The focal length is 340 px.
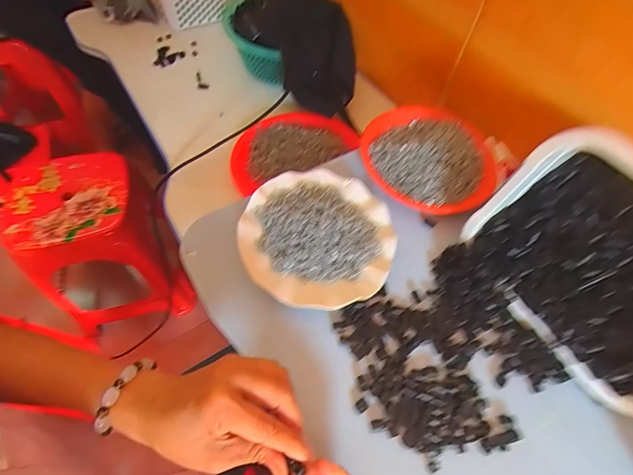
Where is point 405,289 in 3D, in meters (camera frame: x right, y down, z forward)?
(0.107, 0.063, 0.414)

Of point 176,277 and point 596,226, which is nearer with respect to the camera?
point 596,226

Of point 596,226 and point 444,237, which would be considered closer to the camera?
point 596,226

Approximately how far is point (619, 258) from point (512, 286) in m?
0.100

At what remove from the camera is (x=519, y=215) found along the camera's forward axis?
1.265 feet

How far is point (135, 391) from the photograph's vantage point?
0.275 m

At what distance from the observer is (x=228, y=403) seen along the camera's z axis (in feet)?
0.759

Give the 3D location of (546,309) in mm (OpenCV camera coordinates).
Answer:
(249, 78, 370)

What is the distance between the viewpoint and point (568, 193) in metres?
0.366

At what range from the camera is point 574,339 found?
0.357 metres

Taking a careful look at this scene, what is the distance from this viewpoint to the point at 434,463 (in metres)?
0.321

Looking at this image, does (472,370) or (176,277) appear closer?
(472,370)

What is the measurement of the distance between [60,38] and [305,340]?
104.1cm

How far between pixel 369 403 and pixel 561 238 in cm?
26.9

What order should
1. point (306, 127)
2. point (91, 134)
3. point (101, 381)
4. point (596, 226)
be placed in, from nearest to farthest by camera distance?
point (101, 381) → point (596, 226) → point (306, 127) → point (91, 134)

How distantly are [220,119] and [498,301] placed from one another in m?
0.539

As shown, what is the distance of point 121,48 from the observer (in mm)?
767

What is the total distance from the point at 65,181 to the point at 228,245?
575 mm

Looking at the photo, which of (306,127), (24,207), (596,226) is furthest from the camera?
(24,207)

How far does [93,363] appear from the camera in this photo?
0.302 metres

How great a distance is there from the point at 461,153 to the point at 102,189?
0.728m

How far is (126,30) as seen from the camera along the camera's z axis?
2.353ft

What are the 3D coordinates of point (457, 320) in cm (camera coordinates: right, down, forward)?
(16.2, 9.5, 39.3)
